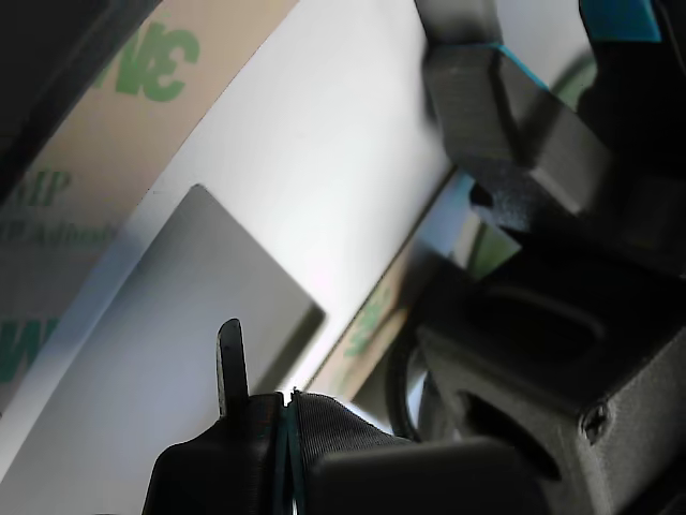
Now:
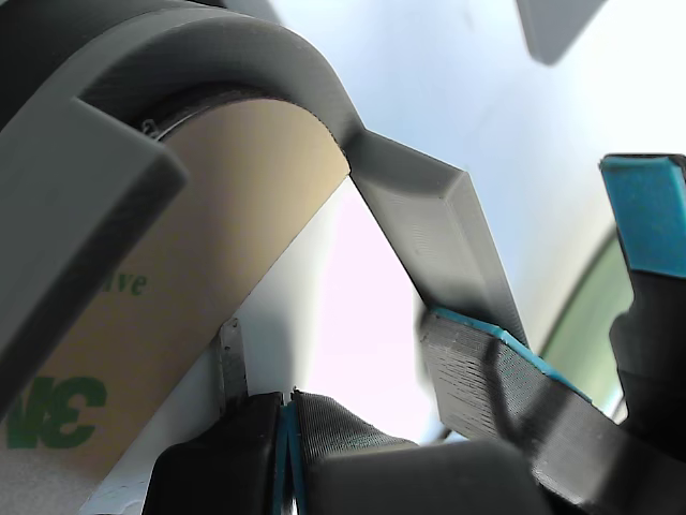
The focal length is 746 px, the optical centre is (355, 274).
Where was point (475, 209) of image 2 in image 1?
out of view
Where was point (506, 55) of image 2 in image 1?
out of view
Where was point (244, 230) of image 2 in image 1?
out of view
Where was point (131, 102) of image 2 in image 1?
out of view
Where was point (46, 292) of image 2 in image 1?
out of view
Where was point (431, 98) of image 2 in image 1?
out of view
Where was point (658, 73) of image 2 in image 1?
out of view
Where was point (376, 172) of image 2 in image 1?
out of view
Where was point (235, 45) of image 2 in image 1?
out of view
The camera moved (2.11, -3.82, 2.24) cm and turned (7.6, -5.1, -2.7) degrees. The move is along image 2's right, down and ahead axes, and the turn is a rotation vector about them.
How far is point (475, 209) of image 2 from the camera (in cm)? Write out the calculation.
Match in image 1: out of view, so can't triangulate
Estimated depth ≈ 11.9 cm
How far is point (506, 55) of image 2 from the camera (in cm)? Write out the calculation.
Match in image 1: out of view, so can't triangulate
Estimated depth ≈ 32.1 cm
